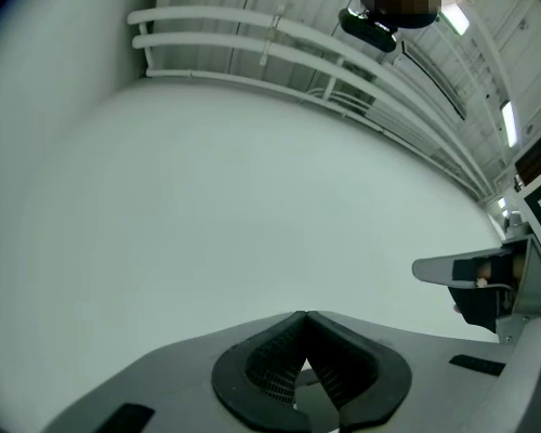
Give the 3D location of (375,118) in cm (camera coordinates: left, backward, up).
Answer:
(-90.3, -117.5, 91.2)

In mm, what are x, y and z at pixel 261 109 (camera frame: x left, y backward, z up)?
(72, -915, 641)

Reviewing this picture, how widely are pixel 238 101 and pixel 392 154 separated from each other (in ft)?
4.04

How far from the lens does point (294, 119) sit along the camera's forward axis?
94.7cm

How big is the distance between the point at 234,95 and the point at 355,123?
0.97 metres

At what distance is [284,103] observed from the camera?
41.26 inches

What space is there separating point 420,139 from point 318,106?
47.82 inches

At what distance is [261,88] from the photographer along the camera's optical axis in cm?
106.7

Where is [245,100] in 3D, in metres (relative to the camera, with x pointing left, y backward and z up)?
(0.181, -0.947, 0.737)

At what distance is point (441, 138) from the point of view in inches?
43.64

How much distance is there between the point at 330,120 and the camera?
1.08 meters

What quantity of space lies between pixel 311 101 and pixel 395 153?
0.85 meters

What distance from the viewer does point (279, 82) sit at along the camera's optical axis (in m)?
1.25

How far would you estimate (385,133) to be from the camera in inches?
46.07

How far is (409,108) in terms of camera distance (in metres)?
0.99

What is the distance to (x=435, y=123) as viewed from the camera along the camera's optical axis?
102.6cm

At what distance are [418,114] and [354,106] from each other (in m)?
0.64

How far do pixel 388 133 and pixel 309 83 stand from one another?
83.9 centimetres
